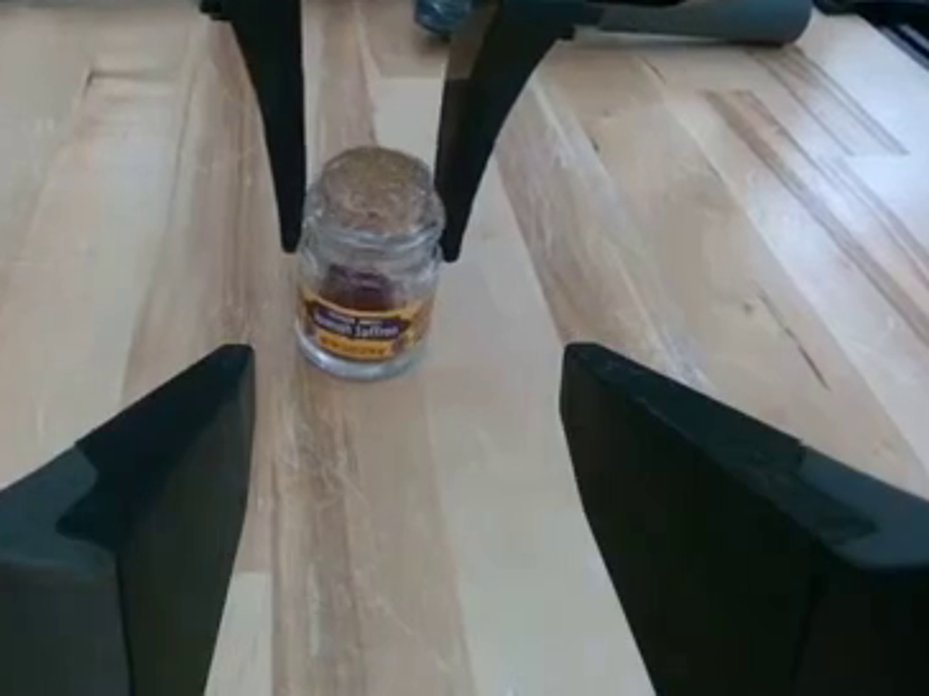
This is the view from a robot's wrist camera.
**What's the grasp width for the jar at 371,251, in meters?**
0.038 m

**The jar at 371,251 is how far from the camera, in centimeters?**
21.6 cm

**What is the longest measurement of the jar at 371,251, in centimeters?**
6.8 cm

